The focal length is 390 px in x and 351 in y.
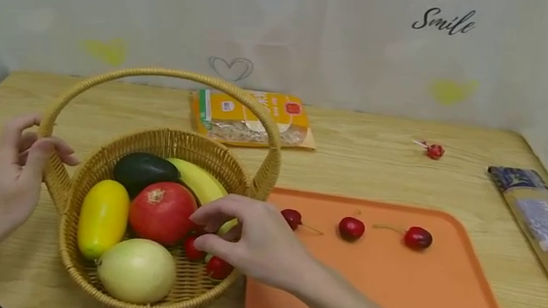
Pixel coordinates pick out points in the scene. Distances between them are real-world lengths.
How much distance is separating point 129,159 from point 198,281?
0.19 m

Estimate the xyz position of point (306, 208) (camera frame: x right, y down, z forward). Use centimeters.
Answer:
(4.3, 8.4, 57.8)

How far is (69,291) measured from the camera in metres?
0.45

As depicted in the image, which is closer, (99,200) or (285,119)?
(99,200)

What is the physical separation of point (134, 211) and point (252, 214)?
166 millimetres

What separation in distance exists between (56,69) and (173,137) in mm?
340

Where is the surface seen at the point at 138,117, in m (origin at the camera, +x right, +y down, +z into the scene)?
(-0.235, -0.069, 0.651)

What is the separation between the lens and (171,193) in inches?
18.37

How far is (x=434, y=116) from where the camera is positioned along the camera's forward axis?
0.80 metres

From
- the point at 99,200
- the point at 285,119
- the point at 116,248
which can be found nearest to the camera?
the point at 116,248

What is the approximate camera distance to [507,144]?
0.81 metres

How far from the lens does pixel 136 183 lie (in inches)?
19.95

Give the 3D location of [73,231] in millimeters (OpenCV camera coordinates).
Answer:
(-232, 100, 436)

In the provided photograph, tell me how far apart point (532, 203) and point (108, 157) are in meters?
0.63

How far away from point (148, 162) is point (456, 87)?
543 millimetres

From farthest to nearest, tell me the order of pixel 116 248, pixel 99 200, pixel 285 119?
pixel 285 119 > pixel 99 200 > pixel 116 248

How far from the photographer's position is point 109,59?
0.67m

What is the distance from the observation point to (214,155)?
0.56 metres

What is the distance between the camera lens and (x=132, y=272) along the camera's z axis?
0.40 metres

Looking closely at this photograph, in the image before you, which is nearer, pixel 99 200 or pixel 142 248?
pixel 142 248

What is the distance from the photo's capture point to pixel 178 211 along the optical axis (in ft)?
1.51

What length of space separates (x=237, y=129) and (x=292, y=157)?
10.6 cm
